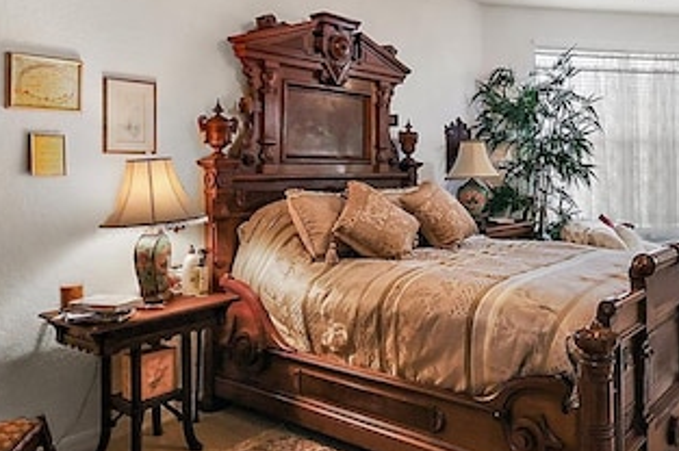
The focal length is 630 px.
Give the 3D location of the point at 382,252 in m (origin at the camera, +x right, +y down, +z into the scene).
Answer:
(0.24, 0.13, 3.24)

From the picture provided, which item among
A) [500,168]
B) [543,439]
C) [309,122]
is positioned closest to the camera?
[543,439]

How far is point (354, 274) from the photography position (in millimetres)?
2952

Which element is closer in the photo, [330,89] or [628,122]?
[330,89]

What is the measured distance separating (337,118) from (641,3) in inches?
123

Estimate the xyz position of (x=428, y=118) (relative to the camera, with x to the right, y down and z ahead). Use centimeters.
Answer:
(73, -87, 494)

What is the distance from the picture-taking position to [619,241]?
4.34 m

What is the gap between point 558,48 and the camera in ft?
18.0

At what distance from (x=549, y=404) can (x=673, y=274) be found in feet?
3.42

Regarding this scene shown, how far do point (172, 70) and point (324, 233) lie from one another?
45.4 inches

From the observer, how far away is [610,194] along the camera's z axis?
5577mm

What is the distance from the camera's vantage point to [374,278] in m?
2.86

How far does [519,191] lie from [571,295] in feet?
10.1

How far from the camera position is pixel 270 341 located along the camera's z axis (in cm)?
322

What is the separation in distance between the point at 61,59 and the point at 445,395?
85.9 inches

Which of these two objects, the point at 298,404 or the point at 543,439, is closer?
the point at 543,439

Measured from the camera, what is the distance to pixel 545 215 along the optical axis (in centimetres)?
521

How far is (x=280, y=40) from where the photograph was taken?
12.1ft

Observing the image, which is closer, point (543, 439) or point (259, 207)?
point (543, 439)

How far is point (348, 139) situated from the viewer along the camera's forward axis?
166 inches

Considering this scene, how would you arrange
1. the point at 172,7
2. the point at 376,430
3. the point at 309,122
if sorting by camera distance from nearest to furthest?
the point at 376,430 → the point at 172,7 → the point at 309,122

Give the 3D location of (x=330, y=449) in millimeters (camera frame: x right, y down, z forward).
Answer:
(-15, 1002, 2988)

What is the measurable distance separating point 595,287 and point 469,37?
3453 millimetres
